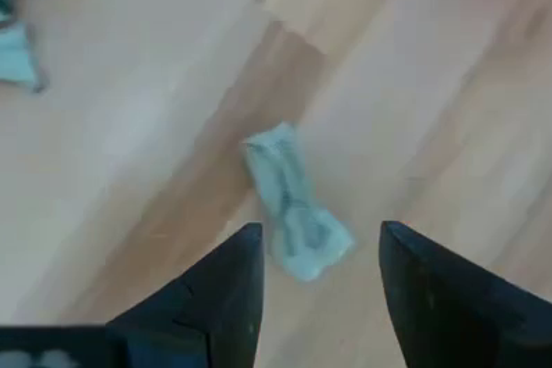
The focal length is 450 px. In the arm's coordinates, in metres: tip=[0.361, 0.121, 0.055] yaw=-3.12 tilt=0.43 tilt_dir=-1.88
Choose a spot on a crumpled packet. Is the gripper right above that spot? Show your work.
Crumpled packet: at (296, 203)
Spot straight below the gripper: (292, 225)
Offset right in the image ≈ 0.001 m
Offset up in the image ≈ 0.008 m
Image right, in the arm's axes = (cos(yaw), sin(yaw)) = (cos(-3.12), sin(-3.12)) = (-1.000, -0.022)
Image up, in the arm's axes = (-sin(yaw), cos(yaw)) = (0.022, -1.000)
Move = offset right × image right + offset up × image up = 0.001 × (-1.000, -0.022) + 0.008 × (0.022, -1.000) = (-0.001, -0.008) m
Target = tip + move = (0.361, 0.121) + (-0.001, -0.008) = (0.360, 0.113) m
Length of the move = √((-0.001)² + (-0.008)²) = 0.008 m
Lined up (within 0.02 m)? 0.008 < 0.02, so yes
